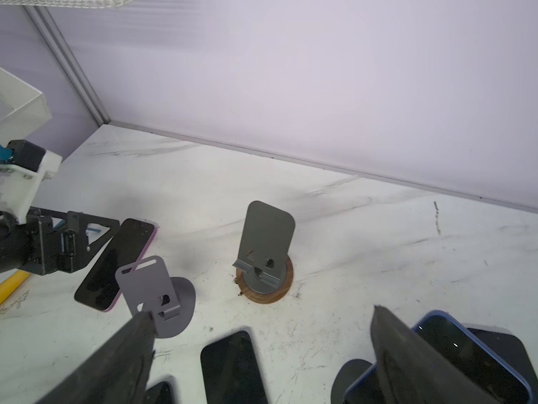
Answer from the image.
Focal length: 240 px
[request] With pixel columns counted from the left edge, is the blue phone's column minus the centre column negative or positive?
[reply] positive
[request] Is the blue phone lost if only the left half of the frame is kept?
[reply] yes
